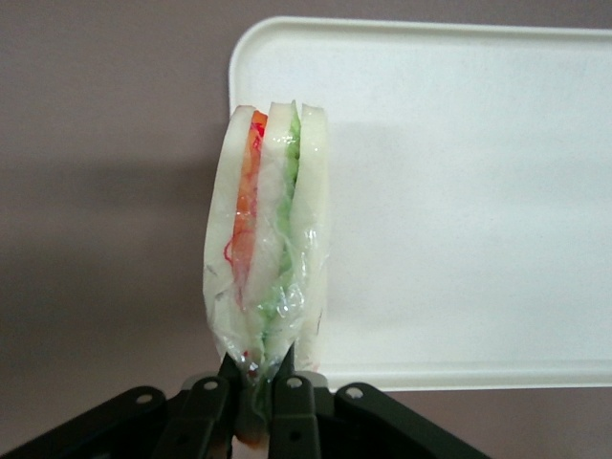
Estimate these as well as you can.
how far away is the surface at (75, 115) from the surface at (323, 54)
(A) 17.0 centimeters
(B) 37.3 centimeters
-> (A)
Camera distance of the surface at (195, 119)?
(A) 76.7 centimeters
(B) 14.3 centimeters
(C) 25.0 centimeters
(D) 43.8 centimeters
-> (C)
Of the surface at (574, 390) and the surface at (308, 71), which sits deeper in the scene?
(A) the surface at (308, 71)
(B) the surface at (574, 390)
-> (B)
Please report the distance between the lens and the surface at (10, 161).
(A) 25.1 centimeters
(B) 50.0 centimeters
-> (A)
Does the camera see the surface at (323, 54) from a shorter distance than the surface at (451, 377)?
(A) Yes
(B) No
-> (A)
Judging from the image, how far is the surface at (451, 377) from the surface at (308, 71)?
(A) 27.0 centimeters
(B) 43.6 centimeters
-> (A)
